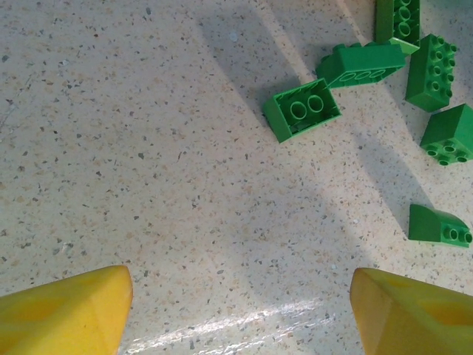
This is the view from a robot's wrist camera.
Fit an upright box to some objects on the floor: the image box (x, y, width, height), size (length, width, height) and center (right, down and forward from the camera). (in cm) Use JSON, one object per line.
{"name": "green toy brick", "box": [263, 79, 78, 64], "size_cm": [5.2, 3.3, 2.3], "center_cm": [4.7, -5.0, 21.6]}

